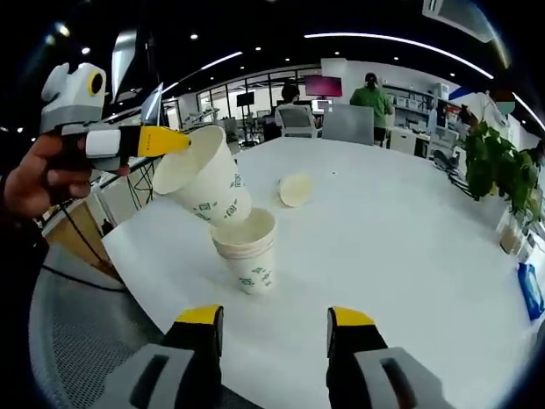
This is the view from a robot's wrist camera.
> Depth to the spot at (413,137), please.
Roughly 198.6 cm
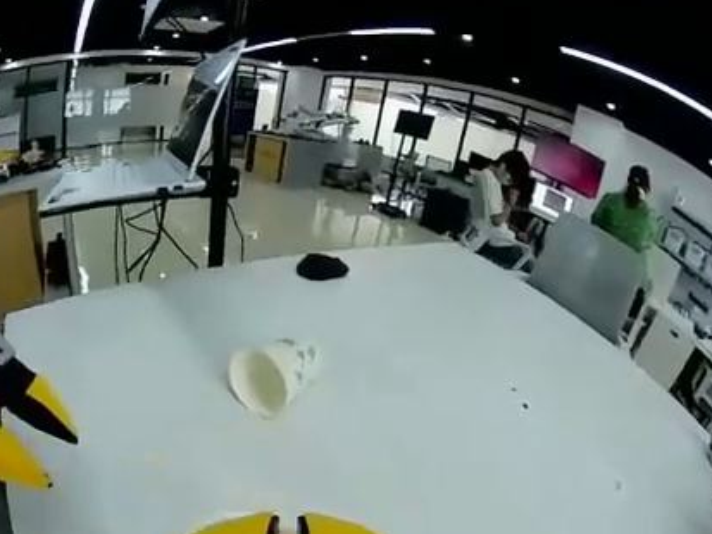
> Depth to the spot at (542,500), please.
Roughly 30.8 cm
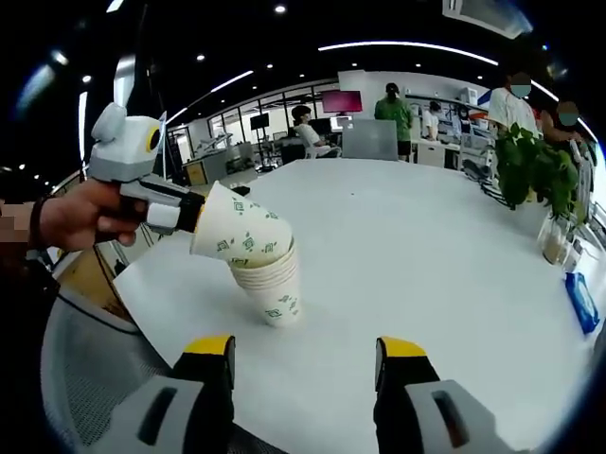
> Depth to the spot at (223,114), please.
Roughly 508.1 cm
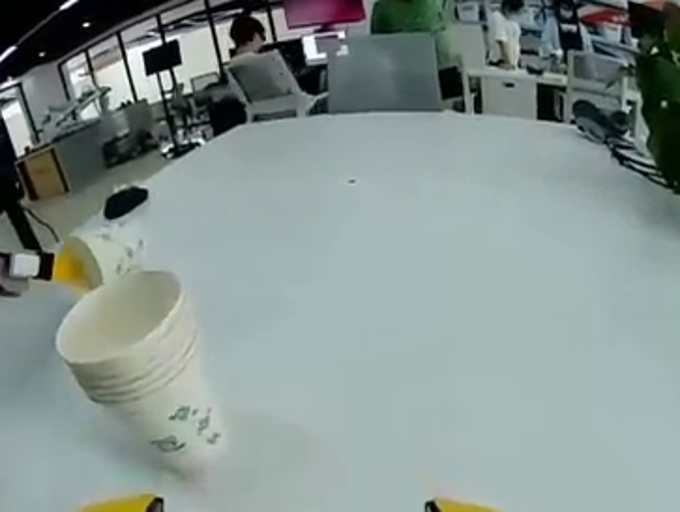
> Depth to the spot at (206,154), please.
Roughly 91.5 cm
